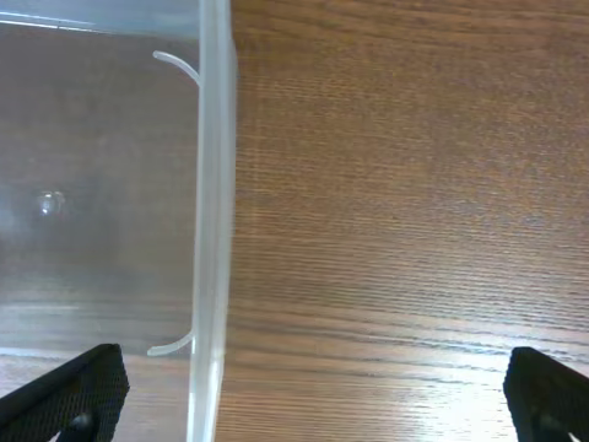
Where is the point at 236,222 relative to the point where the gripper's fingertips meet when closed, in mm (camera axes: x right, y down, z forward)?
(-32, -34, 101)

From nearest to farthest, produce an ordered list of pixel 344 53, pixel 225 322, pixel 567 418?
pixel 567 418
pixel 344 53
pixel 225 322

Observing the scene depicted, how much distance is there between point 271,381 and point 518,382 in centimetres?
14.6

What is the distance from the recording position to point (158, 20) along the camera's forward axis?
181 mm

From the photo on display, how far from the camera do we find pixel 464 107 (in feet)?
0.613

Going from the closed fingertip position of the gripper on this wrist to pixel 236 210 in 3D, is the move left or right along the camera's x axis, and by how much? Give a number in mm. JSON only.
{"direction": "left", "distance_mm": 32}

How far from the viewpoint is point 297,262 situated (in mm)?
199

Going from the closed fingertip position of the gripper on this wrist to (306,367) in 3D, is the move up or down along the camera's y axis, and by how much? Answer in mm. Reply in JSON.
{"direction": "down", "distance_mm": 42}

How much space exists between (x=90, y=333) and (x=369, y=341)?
0.143 m

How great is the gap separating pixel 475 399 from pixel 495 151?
13.3 cm

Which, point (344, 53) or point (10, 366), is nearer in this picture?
point (344, 53)

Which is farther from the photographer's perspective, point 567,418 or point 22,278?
point 22,278

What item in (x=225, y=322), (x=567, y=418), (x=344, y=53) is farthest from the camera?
(x=225, y=322)

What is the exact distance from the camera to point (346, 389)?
0.210 metres

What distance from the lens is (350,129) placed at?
0.620ft

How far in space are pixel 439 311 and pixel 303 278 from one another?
2.88 inches

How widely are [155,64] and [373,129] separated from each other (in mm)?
106

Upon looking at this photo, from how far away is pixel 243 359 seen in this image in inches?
8.18

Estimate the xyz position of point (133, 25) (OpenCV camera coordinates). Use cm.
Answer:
(-7.3, -8.8, 18.1)

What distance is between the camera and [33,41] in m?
0.183

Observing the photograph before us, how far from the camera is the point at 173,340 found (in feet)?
0.677

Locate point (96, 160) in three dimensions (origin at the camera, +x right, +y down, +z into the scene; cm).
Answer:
(-9.4, -2.9, 19.2)

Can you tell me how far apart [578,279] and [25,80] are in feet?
0.946

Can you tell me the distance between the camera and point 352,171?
7.56 inches

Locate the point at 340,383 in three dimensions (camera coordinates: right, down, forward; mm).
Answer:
(25, 86, 210)

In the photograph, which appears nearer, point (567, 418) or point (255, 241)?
point (567, 418)

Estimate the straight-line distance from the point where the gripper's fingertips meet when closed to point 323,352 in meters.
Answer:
0.118
